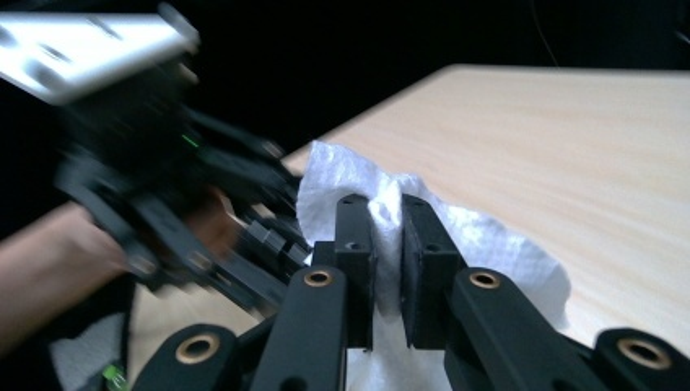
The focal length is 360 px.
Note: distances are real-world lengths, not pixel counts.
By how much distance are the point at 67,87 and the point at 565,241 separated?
0.959ft

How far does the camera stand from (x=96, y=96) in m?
0.132

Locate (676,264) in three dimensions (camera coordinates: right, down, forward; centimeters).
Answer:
(19.8, 4.1, 21.0)

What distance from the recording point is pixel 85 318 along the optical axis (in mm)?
1219

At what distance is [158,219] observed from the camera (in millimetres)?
155

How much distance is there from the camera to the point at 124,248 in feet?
0.473

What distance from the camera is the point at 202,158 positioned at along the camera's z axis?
0.179 meters

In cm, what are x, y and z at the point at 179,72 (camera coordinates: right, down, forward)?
(-7.3, -5.4, 15.5)

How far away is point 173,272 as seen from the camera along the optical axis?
5.85 inches

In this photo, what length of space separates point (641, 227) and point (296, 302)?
27.6 centimetres

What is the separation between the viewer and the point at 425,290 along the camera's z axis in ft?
0.241

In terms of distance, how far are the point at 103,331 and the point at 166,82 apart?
146.3cm

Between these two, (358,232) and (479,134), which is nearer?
(358,232)

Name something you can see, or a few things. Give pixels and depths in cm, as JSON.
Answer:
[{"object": "crumpled white wipe", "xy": [489, 245], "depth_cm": 10.0}]

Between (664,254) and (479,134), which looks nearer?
(664,254)

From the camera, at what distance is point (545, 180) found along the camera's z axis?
310mm

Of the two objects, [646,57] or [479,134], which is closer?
[479,134]

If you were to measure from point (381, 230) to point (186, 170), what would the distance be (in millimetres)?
127
